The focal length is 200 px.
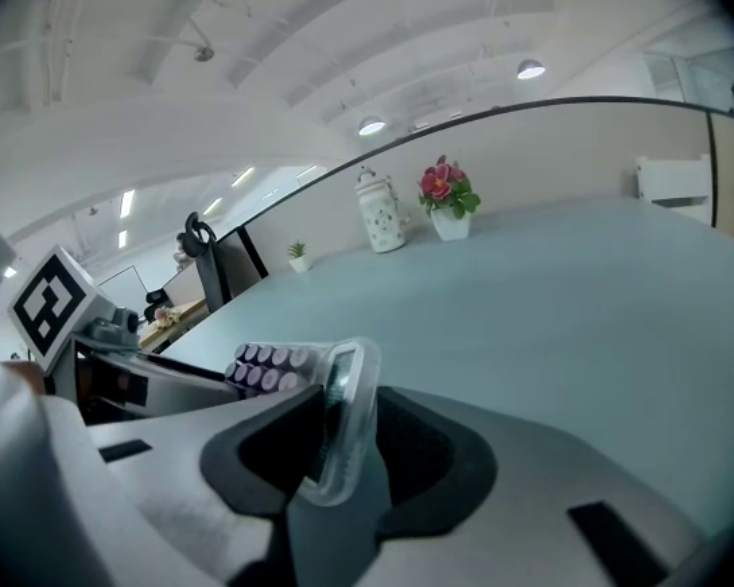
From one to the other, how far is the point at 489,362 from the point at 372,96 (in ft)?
17.434

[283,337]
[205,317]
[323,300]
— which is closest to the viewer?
[283,337]

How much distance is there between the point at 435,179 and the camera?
0.306m

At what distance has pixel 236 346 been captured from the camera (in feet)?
0.958

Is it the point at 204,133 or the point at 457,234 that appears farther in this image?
the point at 204,133

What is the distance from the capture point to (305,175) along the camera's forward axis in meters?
4.614

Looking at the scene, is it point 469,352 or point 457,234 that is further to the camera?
point 457,234

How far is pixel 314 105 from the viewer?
3148 mm

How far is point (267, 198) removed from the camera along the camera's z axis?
4764mm

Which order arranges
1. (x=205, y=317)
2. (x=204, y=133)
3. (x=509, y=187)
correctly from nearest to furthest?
(x=509, y=187) → (x=205, y=317) → (x=204, y=133)

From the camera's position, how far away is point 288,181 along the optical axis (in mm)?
4621

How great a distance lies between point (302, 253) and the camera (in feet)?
1.854

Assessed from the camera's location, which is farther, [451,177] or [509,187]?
[509,187]

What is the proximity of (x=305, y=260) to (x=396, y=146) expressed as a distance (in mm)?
398

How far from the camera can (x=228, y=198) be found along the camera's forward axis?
4249 millimetres

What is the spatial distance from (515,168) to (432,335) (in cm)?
47.8

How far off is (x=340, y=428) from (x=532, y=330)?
0.532 feet

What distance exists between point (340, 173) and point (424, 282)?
1.434 ft

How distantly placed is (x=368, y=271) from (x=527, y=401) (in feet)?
1.063

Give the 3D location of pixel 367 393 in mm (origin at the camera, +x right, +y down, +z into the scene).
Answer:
(0, 53, 101)

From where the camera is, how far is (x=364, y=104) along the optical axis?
11.421 feet

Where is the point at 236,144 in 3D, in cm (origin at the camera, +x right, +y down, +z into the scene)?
(-190.7, -219.8, 220.6)

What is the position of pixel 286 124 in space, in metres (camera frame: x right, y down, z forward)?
(-1.507, -3.235, 2.972)
